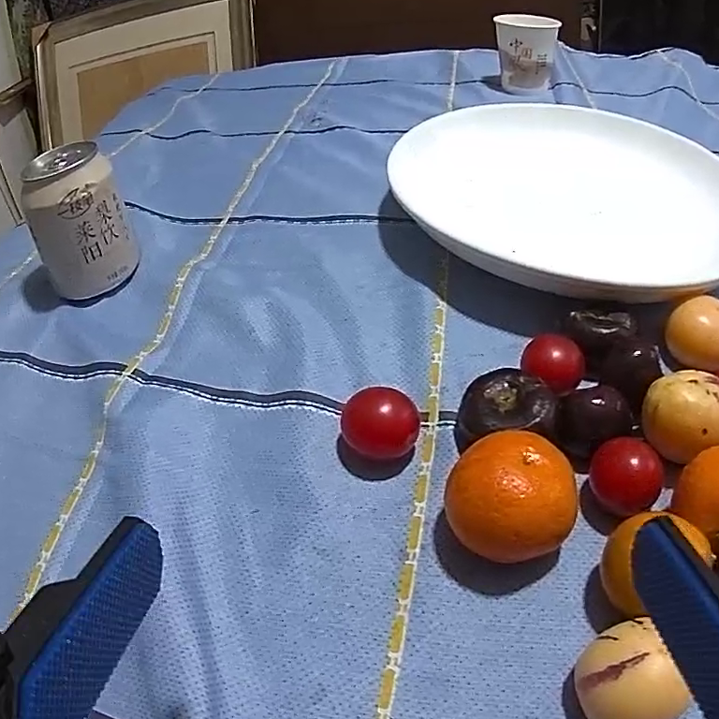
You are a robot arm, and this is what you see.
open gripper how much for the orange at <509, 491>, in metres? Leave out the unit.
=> 0.04
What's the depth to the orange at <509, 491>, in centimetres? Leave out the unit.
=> 18
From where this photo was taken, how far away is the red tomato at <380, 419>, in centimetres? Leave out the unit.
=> 22
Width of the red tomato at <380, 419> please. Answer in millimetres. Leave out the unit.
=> 31
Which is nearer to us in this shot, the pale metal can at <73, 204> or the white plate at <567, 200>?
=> pale metal can
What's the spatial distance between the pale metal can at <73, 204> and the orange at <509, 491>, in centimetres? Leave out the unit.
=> 28
